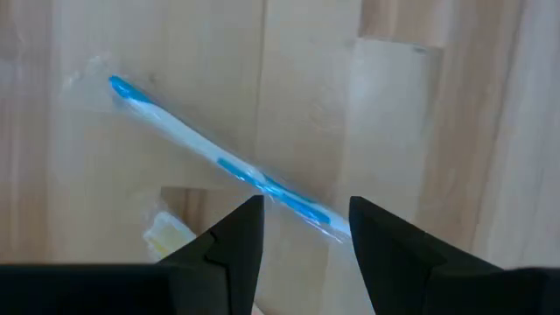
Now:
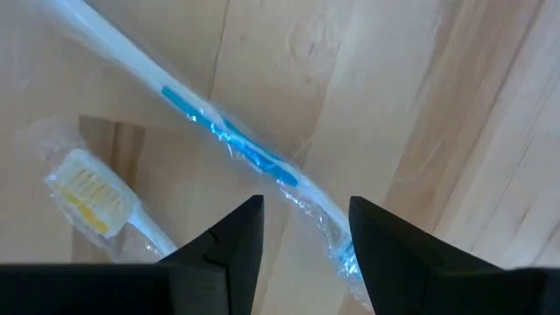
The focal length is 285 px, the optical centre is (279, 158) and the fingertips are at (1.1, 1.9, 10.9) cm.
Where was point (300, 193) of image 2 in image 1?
[334, 228]
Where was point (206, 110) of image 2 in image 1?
[250, 171]
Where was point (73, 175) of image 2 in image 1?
[160, 230]
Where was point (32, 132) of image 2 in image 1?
[132, 202]
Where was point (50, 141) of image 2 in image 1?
[144, 208]
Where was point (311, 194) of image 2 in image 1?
[343, 228]
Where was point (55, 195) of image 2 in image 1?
[150, 246]
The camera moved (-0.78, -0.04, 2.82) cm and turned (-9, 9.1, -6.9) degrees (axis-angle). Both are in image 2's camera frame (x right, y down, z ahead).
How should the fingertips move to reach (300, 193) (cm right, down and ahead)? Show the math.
In image 1: (334, 228)
Lens distortion: small
With the camera's turn undone = (334, 228) rotated by (9, -9.1, 6.9) degrees = (281, 184)
Parallax in x = 281 - 300 = -19 px
Pixels from centre = 281 - 279 = 2 px
Depth = (focal length * move right - pixels from centre * move ahead) / parallax = (285 * (-0.78) - 2 * 2.82) / (-19) = (-222.3 - 5.64) / (-19) = -227.94 / (-19) = 12.0 cm
Right of the camera = (x - centre x) * depth / focal length = (300 - 279) * 12.0 / 285 = 0.9 cm
Down from the camera = (y - centre y) * depth / focal length = (193 - 158) * 12.0 / 285 = 1.5 cm
Offset = (right, down, depth) - fingertips = (0.9, 1.5, 12.0) - (1.1, 1.9, 10.9) = (-0.2, -0.4, 1.1) cm
Is that point where the fingertips would close? maybe
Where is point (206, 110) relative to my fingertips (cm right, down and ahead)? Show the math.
In image 1: (250, 171)
Lens distortion: small
With the camera's turn undone = (250, 171) rotated by (9, -9.1, 6.9) degrees = (204, 119)
Parallax in y = 119 - 110 = 9 px, too small to triangulate
Depth ~ 10.8 cm
Right of the camera = (x - centre x) * depth / focal length = (206 - 279) * 10.8 / 285 = -2.8 cm
Down from the camera = (y - centre y) * depth / focal length = (110 - 158) * 10.8 / 285 = -1.8 cm
Offset = (right, down, depth) - fingertips = (-2.8, -1.8, 10.8) - (1.1, 1.9, 10.9) = (-3.9, -3.7, -0.1) cm
Is that point where the fingertips would close? no
